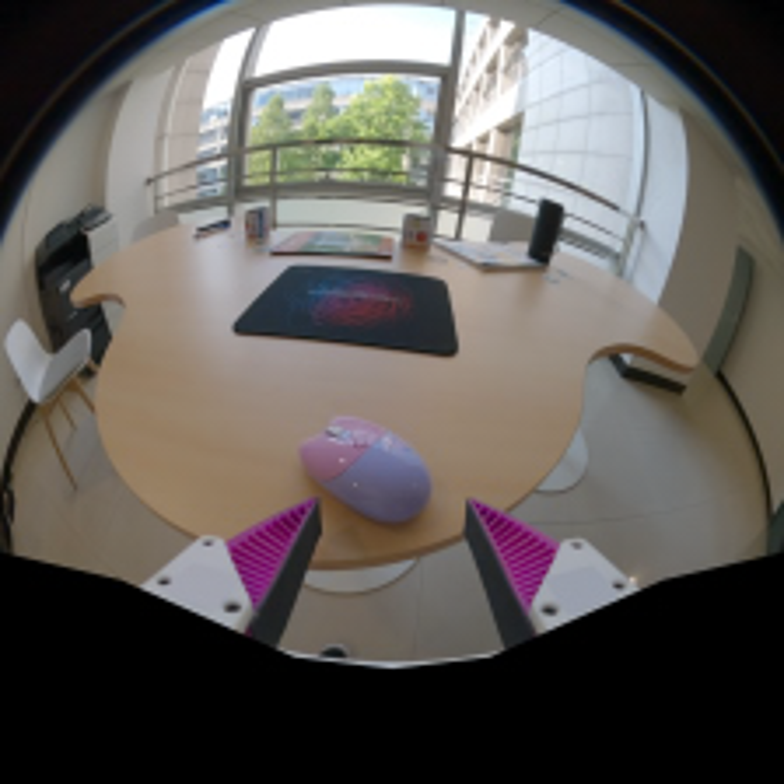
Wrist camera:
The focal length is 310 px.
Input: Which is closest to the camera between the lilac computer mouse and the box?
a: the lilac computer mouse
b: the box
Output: a
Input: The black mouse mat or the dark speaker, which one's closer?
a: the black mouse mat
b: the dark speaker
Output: a
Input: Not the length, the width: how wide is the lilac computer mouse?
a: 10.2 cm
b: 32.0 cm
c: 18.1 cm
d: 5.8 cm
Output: d
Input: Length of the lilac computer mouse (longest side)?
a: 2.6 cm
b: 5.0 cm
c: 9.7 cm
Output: c
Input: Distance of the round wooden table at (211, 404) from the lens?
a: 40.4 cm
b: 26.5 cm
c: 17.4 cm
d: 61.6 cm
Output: b
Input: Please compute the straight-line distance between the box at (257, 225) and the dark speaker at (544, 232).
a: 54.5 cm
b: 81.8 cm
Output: b
